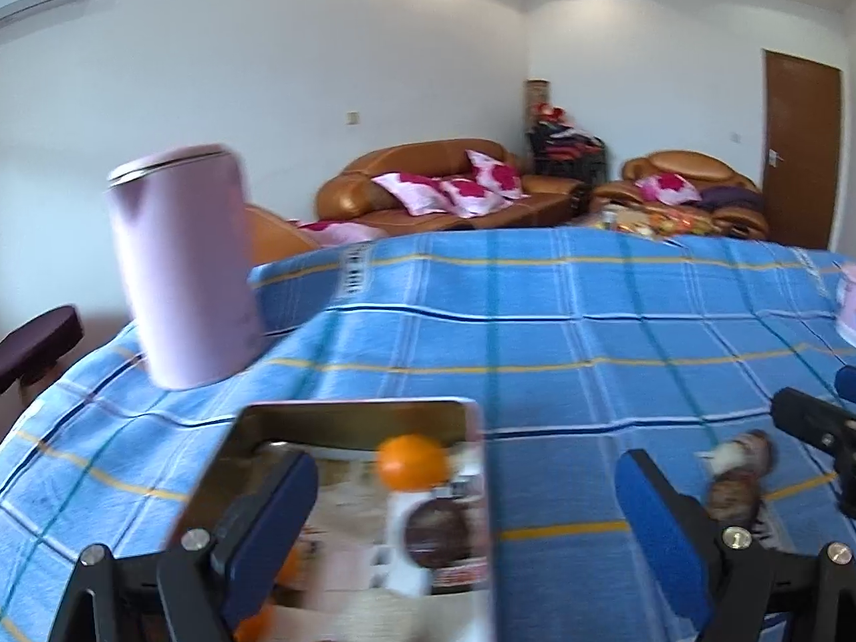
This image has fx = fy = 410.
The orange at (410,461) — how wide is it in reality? 1.6 inches
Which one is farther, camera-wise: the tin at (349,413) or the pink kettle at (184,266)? The pink kettle
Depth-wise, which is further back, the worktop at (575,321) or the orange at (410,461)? The worktop
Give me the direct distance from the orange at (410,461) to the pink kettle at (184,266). 10.0 inches
